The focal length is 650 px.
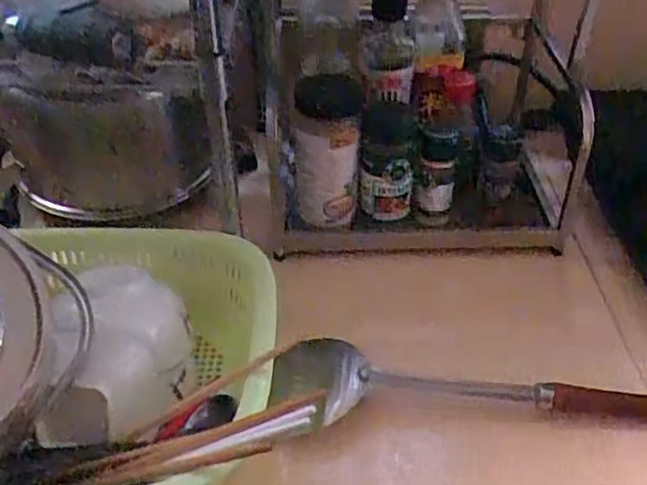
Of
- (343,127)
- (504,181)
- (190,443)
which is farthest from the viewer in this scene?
(504,181)

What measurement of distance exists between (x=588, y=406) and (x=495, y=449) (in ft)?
0.273

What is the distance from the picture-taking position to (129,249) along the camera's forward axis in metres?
0.573

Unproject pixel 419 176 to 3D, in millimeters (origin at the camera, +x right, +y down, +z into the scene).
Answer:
(98, -68, 660)

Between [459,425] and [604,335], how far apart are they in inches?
7.46

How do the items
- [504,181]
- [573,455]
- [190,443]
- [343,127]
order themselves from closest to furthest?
[190,443], [573,455], [343,127], [504,181]

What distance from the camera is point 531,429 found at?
511mm

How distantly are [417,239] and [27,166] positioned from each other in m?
0.416

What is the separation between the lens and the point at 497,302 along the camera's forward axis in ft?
2.098

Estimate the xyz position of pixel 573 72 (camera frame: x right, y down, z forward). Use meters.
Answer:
(0.300, -0.204, 0.767)

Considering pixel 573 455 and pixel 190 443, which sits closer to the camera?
pixel 190 443

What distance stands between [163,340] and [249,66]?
10.59 inches

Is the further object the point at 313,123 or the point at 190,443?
the point at 313,123

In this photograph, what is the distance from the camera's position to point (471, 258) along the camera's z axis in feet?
2.204

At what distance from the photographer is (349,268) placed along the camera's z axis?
0.674 m

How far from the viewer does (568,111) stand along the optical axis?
32.01 inches

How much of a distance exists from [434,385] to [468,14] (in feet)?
1.821

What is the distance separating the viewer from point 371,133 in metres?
0.634

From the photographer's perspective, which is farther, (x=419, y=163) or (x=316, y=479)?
(x=419, y=163)

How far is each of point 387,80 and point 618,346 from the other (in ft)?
1.135

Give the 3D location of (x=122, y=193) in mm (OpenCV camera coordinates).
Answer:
(-209, -52, 684)

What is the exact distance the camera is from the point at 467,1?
32.31 inches

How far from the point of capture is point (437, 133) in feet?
2.086
